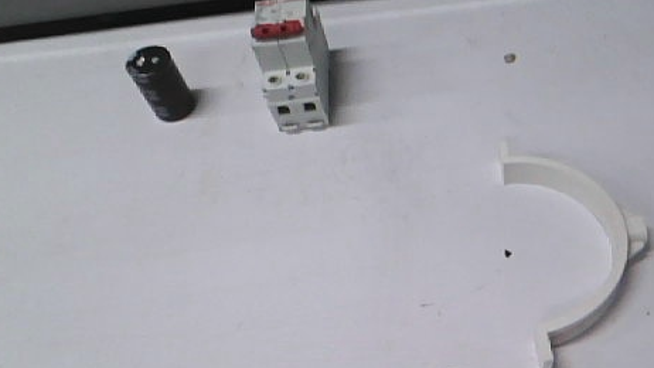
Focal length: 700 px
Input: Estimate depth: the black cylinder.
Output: 46.5 centimeters.
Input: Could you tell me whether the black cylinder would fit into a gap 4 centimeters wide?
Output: Yes.
